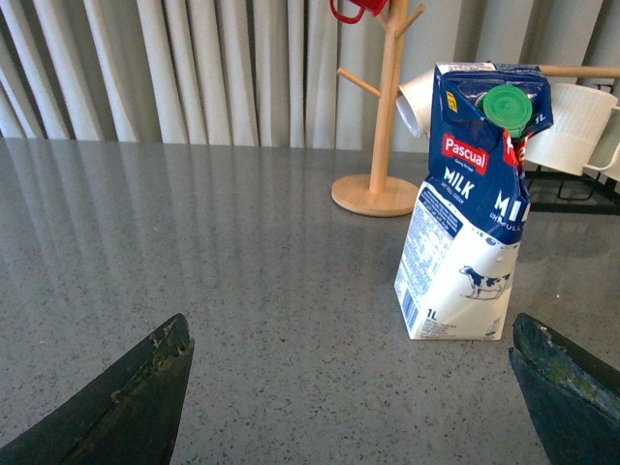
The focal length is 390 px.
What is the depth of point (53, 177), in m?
0.563
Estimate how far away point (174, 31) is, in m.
0.627
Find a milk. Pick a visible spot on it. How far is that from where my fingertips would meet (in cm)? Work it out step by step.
Where the fingertips would meet: pixel (343, 319), depth ≈ 10.2 cm
Milk: pixel (475, 203), depth ≈ 24.5 cm
Forward = object depth − fingertip depth = 24.5 − 10.2 = 14.3 cm
Right of the fingertips ≈ 9.6 cm
Down from the fingertips ≈ -4.3 cm
Straight-line distance = √(forward² + right² + down²) = √(14.3² + 9.6² + (-4.3)²) = 17.8 cm
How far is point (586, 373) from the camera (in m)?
0.075
